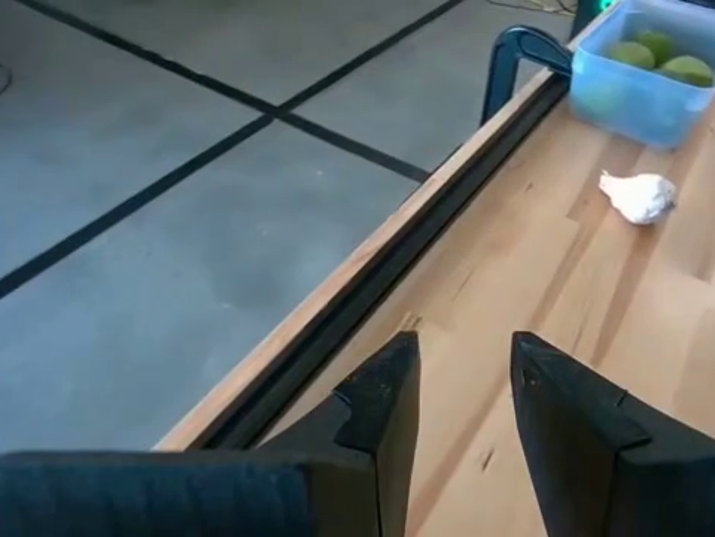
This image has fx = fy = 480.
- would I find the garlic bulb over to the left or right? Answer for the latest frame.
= right
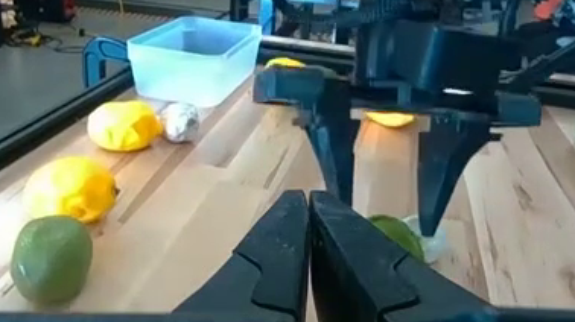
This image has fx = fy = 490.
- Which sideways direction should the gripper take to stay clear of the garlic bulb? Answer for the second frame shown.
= right
